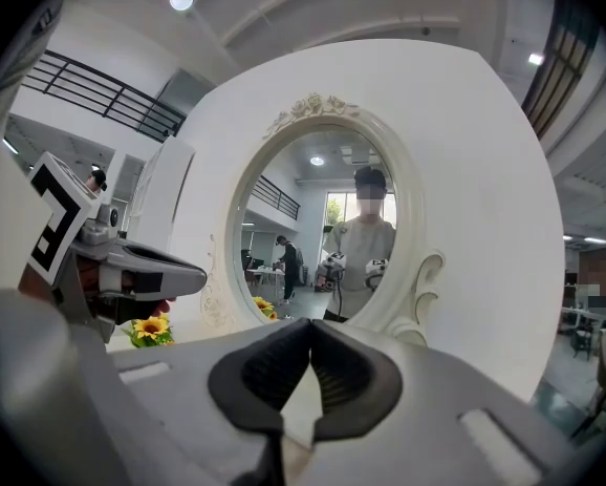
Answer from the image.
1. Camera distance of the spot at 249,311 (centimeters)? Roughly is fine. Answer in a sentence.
In this image, the depth of the spot at 249,311 is roughly 40 cm.
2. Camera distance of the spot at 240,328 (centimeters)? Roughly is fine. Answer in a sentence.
In this image, the depth of the spot at 240,328 is roughly 38 cm.
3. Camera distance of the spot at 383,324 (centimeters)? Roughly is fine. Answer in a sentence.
In this image, the depth of the spot at 383,324 is roughly 23 cm.
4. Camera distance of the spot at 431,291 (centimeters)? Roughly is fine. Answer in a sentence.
In this image, the depth of the spot at 431,291 is roughly 20 cm.
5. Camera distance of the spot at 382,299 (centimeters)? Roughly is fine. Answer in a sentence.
In this image, the depth of the spot at 382,299 is roughly 23 cm.
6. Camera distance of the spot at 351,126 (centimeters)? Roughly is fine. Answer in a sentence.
In this image, the depth of the spot at 351,126 is roughly 33 cm.
